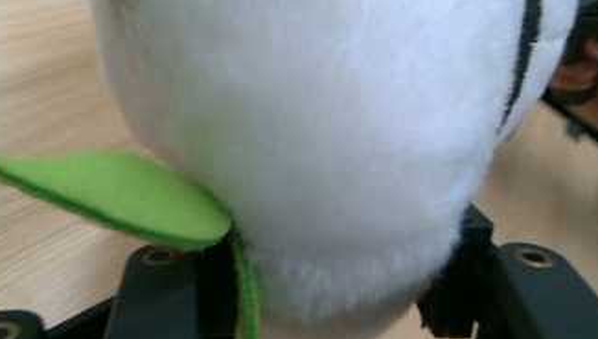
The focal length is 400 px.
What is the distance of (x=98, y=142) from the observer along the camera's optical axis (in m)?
0.198

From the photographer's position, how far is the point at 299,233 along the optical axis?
0.066 meters

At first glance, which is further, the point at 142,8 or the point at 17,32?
the point at 17,32

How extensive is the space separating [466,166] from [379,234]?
0.019 meters

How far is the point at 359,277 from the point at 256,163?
0.028 m

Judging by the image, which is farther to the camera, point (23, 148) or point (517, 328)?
point (23, 148)

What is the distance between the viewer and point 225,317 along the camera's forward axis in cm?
7.8

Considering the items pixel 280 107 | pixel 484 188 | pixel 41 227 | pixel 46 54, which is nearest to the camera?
pixel 280 107

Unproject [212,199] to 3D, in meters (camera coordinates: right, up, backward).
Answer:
(-0.015, -0.005, -0.070)

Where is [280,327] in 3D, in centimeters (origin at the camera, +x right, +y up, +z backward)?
(-0.4, -3.0, -7.6)

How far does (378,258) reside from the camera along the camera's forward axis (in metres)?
0.071

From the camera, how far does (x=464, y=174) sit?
0.070 meters

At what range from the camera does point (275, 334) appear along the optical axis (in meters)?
0.077

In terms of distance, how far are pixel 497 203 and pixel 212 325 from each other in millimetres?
305

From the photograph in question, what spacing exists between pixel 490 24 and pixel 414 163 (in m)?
0.027

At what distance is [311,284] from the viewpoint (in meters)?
0.071

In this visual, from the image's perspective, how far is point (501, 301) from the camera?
0.227 ft
